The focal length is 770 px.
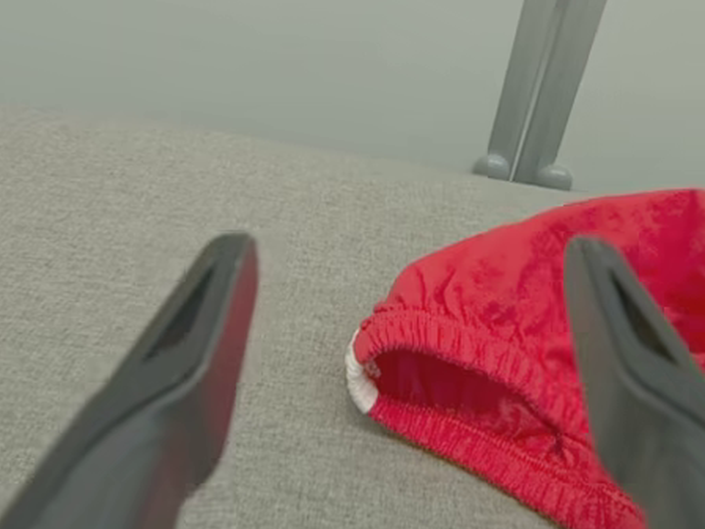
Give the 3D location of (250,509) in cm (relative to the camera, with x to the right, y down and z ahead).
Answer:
(-3.1, 7.6, 24.3)

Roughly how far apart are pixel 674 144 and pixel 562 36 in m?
0.17

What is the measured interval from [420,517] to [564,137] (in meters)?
0.61

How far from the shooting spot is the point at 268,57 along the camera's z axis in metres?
0.75

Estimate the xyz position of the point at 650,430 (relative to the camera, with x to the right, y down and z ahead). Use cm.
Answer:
(3.1, 1.7, 8.0)

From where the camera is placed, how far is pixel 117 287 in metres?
0.32

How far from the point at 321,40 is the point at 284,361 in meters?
0.51

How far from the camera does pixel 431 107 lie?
0.77m

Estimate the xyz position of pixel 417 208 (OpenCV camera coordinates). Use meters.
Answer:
(0.036, -0.031, 0.417)

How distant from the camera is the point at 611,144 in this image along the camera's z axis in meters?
0.78

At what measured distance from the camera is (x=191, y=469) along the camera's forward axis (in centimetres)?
8.2

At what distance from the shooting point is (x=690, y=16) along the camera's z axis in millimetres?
702

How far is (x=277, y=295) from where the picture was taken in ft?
1.08

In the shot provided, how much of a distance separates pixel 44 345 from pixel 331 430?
0.11 meters

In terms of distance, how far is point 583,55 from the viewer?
0.73 metres

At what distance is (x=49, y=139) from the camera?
436 mm

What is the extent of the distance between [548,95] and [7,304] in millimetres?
593

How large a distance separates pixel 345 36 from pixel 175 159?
0.36m
